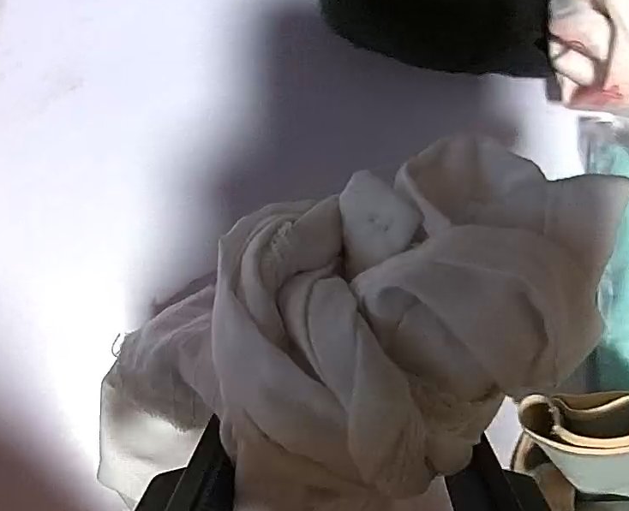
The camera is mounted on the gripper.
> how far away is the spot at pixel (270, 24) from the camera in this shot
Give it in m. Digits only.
0.209
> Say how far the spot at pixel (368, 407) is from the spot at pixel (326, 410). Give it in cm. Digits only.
0.9
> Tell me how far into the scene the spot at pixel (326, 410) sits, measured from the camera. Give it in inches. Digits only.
3.5
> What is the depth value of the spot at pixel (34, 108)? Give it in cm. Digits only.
19.4
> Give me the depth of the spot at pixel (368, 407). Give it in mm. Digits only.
83
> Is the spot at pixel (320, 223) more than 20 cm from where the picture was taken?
no
